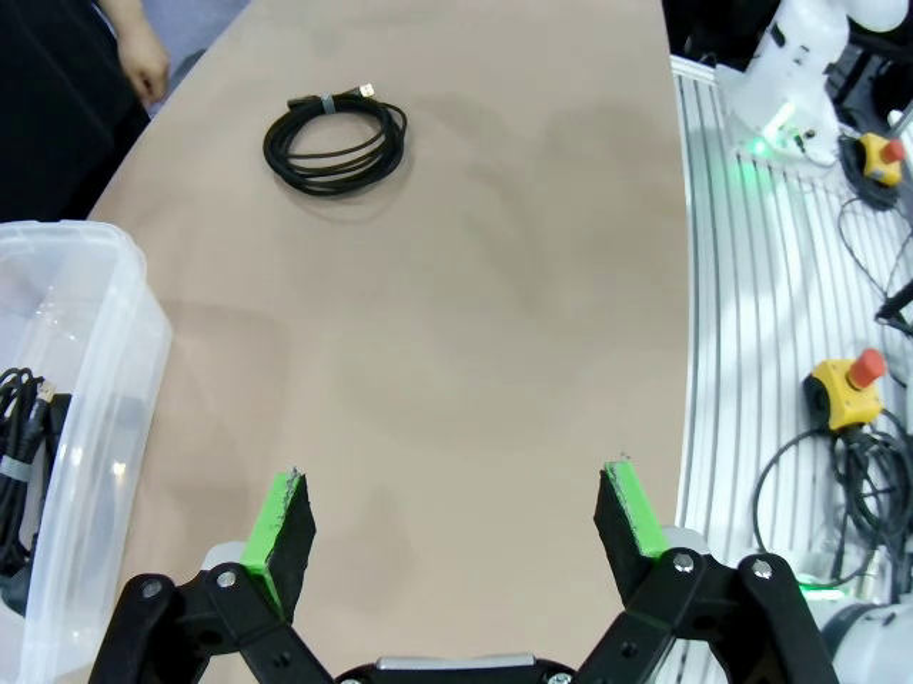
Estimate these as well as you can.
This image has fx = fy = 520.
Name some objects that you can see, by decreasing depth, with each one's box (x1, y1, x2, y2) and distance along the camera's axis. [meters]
coiled black cable: [752, 410, 913, 600], 0.491 m
coiled black cable: [262, 86, 408, 197], 0.450 m
clear plastic bin: [0, 222, 171, 684], 0.386 m

